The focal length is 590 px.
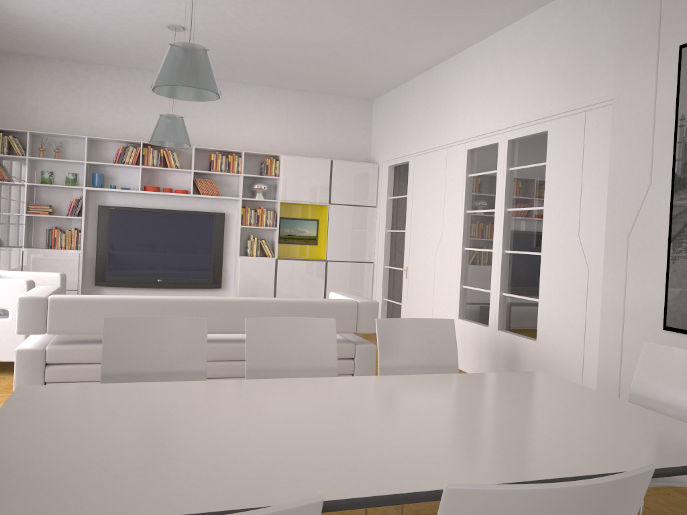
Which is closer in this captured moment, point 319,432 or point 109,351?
point 319,432

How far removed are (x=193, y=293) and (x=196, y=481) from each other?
708 cm

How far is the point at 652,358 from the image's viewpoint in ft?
9.05

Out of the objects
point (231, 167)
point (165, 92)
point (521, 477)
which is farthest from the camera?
point (231, 167)

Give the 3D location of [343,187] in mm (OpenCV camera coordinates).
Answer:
(5, -843, 8701)

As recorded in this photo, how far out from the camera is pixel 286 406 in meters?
2.20

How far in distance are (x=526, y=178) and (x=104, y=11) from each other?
4.46 m

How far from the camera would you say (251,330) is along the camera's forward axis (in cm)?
297

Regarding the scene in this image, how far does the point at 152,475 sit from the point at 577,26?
4.76 m

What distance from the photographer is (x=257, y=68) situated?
7.78m

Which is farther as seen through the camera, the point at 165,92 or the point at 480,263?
the point at 480,263

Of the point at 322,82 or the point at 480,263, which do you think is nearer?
the point at 480,263

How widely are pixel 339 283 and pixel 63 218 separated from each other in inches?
151

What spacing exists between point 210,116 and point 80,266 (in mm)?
2711

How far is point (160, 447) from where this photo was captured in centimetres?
172

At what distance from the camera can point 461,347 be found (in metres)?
6.39

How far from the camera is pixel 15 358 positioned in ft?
13.1

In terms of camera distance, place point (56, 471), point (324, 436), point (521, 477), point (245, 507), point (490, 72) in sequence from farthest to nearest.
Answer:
point (490, 72)
point (324, 436)
point (521, 477)
point (56, 471)
point (245, 507)

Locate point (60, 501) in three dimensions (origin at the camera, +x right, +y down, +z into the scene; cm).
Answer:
(-64, 58, 135)

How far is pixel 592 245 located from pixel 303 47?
3948 millimetres

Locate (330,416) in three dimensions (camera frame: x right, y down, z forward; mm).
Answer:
(-46, 605, 2103)

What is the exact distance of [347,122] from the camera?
910cm

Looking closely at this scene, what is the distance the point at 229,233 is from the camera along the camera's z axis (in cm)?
849
